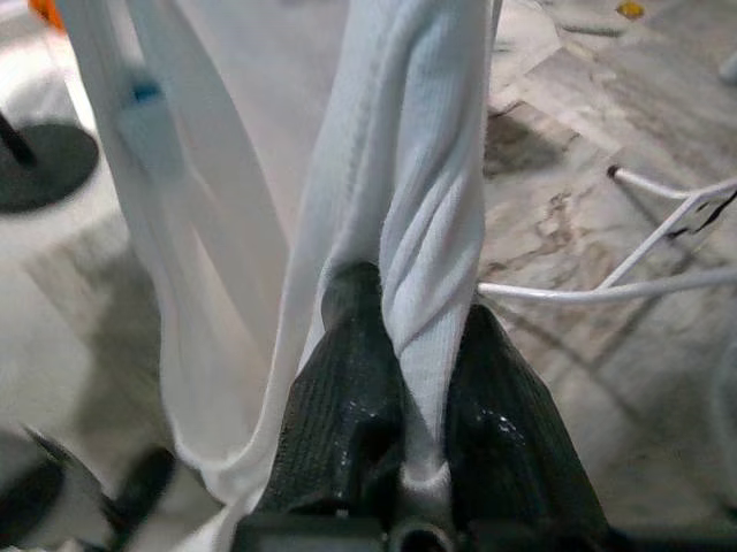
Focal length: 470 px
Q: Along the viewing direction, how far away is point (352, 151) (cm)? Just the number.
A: 7.2
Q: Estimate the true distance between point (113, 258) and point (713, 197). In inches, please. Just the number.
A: 48.1
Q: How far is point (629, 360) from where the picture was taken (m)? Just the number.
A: 0.899
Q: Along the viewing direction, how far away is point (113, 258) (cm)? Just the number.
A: 95.9
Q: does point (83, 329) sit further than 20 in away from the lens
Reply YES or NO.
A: YES
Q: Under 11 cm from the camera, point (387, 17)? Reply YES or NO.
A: YES
